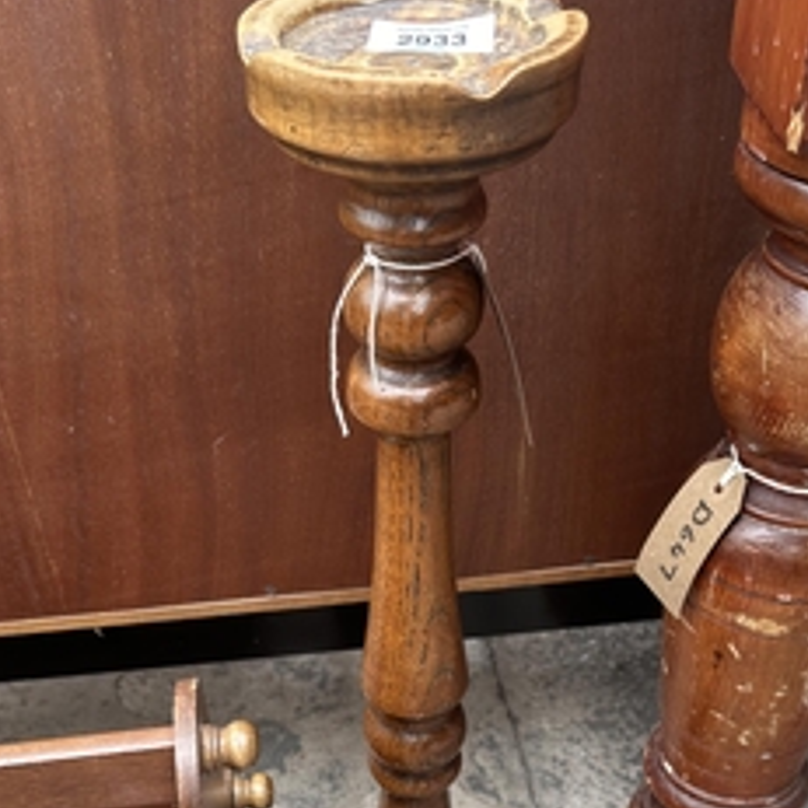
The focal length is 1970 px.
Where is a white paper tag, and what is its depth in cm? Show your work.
Pixel: (690, 529)
Edge pixels: (655, 592), (732, 463)
Size in pixels = sqrt((732 - 655)^2 + (592 - 463)^2) = 150 px
Physical size ≈ 7.8 cm
Depth = focal length * physical size / size in pixels = 1970 * 7.8 / 150 = 102.4 cm
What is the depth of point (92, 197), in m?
1.094
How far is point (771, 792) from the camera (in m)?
1.104
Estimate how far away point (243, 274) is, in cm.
113.5
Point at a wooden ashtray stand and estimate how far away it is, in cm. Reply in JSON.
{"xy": [417, 379], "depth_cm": 89.6}
